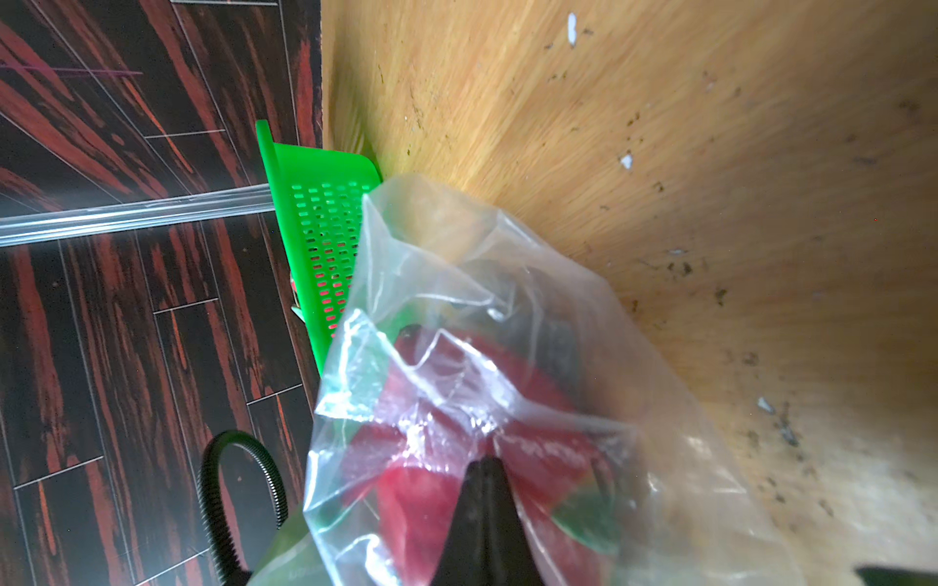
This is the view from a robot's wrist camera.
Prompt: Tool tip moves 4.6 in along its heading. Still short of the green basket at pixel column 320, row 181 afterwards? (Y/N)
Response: Y

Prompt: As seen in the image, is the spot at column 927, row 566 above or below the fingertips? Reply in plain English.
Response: In the image, the spot at column 927, row 566 is below the fingertips.

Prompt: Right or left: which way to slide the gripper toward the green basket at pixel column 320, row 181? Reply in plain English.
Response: With the gripper as reference, the green basket at pixel column 320, row 181 sits to the left.

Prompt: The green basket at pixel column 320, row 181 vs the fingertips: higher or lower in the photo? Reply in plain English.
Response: The green basket at pixel column 320, row 181 is higher in the photo.

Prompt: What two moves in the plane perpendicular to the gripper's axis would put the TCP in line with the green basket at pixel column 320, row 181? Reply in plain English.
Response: To center the green basket at pixel column 320, row 181 on the tool axis, the gripper moves 5.5 in to the left and 1.5 in up.

